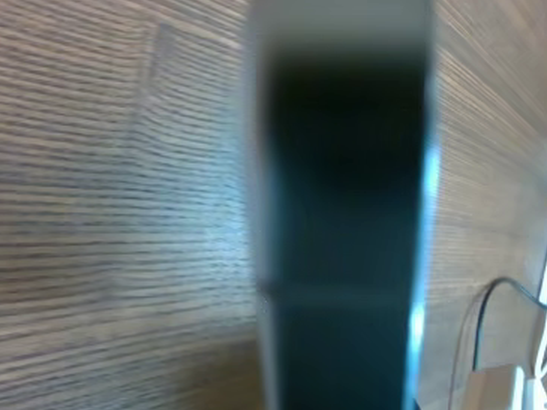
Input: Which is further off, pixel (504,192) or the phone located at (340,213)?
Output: Pixel (504,192)
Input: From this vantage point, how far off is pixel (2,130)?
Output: 126 mm
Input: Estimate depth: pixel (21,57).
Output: 126 mm
